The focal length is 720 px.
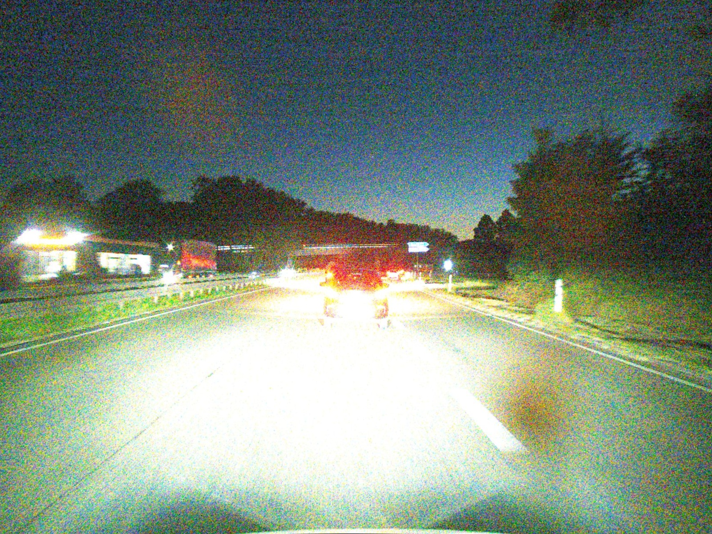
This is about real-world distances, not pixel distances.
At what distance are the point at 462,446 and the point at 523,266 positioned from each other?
1017 inches

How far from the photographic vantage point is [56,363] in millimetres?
10976

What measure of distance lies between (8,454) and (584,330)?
44.6 feet

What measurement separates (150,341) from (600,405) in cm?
918

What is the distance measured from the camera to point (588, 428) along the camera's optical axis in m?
7.08

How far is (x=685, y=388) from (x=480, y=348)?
191 inches

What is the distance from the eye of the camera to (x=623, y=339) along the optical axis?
1490cm

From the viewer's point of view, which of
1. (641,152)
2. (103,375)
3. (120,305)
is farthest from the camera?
(641,152)

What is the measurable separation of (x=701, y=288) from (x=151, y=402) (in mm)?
14630

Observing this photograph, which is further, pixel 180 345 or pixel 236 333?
pixel 236 333

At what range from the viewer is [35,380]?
9.40 meters

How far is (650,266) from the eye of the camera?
2006cm

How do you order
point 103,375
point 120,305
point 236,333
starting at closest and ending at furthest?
point 103,375 < point 236,333 < point 120,305

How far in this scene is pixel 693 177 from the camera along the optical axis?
55.1 ft

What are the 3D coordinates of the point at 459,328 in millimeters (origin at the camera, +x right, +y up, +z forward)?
(2666, -1515, 18555)

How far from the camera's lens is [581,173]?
2744cm

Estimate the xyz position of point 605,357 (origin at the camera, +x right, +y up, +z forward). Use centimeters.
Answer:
(440, -152, 1273)

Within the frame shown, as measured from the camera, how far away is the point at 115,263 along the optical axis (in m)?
35.6

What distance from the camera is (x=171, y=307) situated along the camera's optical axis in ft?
82.5

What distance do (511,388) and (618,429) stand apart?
8.02ft

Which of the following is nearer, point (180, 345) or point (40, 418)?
point (40, 418)

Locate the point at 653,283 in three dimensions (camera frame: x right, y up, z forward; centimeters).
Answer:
(875, -45, 2128)

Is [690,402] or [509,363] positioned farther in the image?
[509,363]
